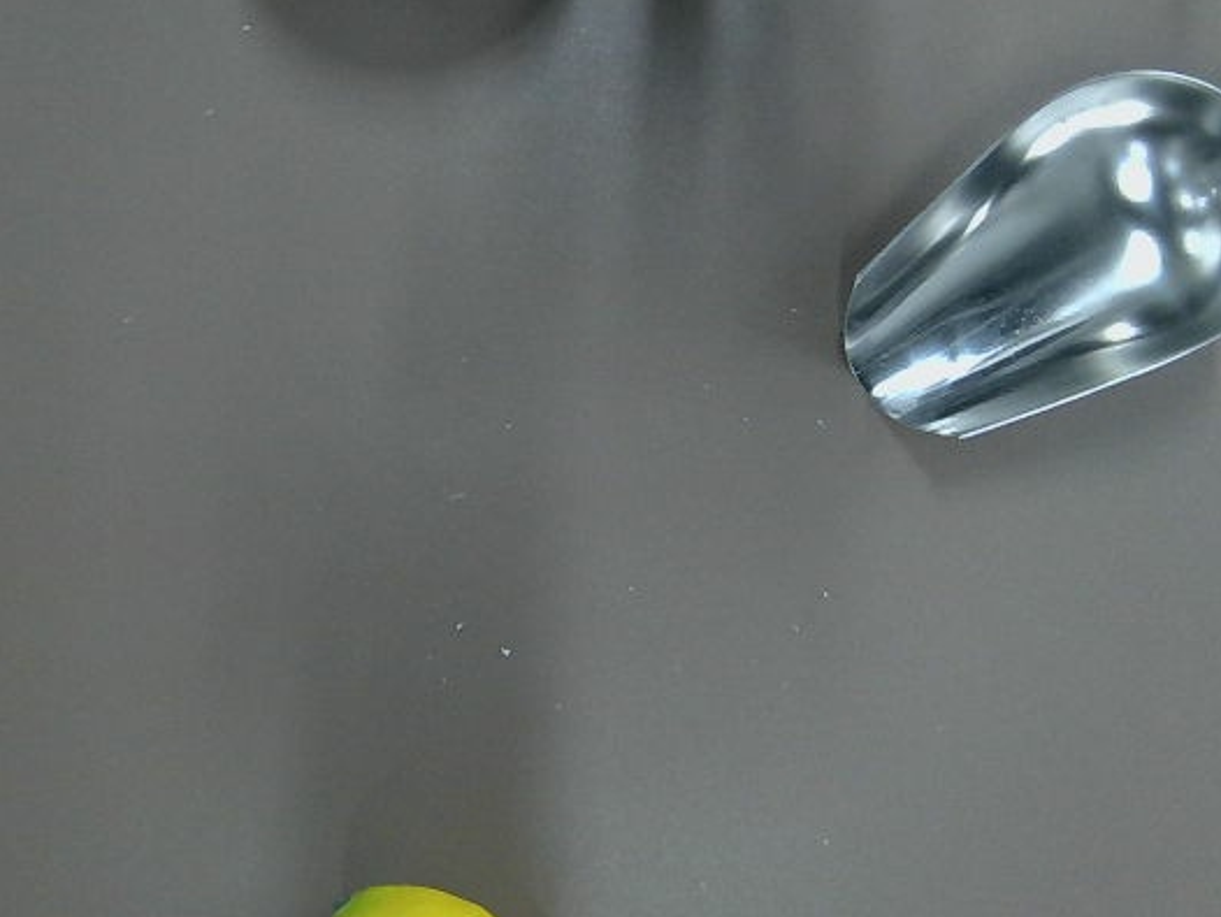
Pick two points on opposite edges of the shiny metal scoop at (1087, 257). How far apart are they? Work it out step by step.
Real size: about 9.3 cm
Edge pixels: (1027, 121), (1138, 372)
Size in the image = sqrt((1138 - 1027)^2 + (372 - 121)^2) = 274 px
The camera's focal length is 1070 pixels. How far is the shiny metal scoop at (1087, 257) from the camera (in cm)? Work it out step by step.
Distance = focal length * real size / size in the image = 1070 * 9.3 / 274 = 36.3 cm
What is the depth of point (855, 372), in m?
0.39
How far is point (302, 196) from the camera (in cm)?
41.2
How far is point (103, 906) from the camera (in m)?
0.39
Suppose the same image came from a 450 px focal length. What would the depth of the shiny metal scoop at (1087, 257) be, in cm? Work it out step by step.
Distance = focal length * real size / size in the image = 450 * 9.3 / 274 = 15.3 cm
